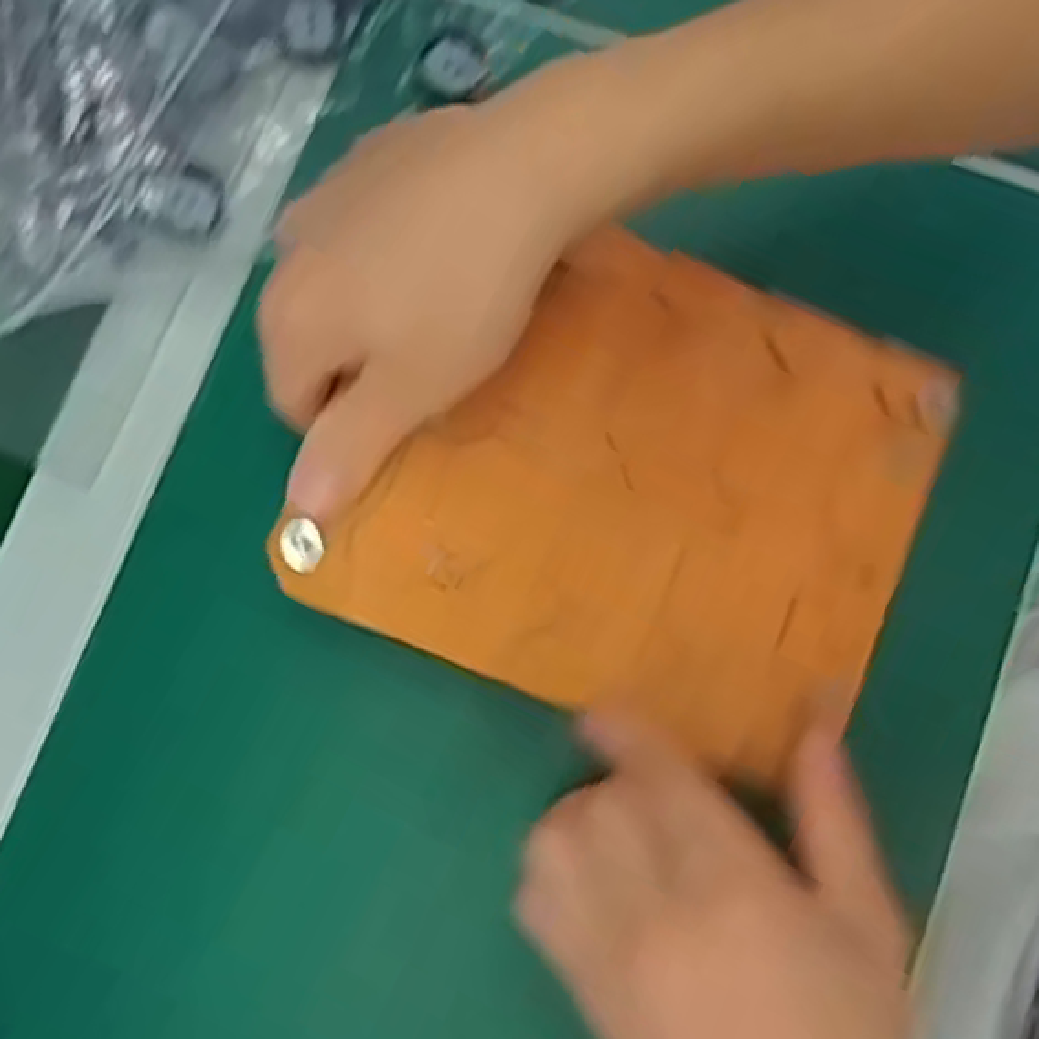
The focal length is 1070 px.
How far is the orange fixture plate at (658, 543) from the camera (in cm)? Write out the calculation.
Opposite edges: (279, 520), (799, 734)
True size ~ 18.0 cm
Size in pixels = sqrt((799 - 279)**2 + (734 - 520)**2) = 562 px
Distance = focal length * true size / size in pixels = 1070 * 18.0 / 562 = 34.3 cm
